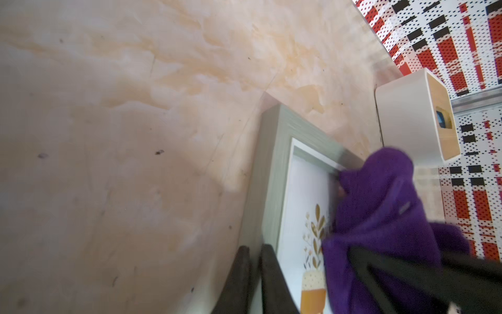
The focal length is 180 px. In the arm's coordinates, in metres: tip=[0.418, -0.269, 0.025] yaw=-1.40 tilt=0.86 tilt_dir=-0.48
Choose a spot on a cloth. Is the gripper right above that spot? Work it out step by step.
Cloth: pixel (380, 217)
Spot straight below the gripper: (250, 253)
Gap right in the picture ≈ 0.094 m
Gap up in the picture ≈ 0.013 m
Picture right, in the arm's axes = (cos(yaw), sin(yaw)) = (cos(-1.40), sin(-1.40)) = (0.170, -0.985)
Picture up, in the arm's axes = (-sin(yaw), cos(yaw)) = (0.985, 0.170)
Move = gap right × picture right + gap up × picture up = 0.094 × (0.170, -0.985) + 0.013 × (0.985, 0.170) = (0.029, -0.090) m
Goal = tip + move = (0.418, -0.269) + (0.029, -0.090) = (0.447, -0.359) m
Length of the move = √(0.029² + (-0.090)²) = 0.095 m
Lined up (within 0.02 m)? 0.095 ≥ 0.02, so no
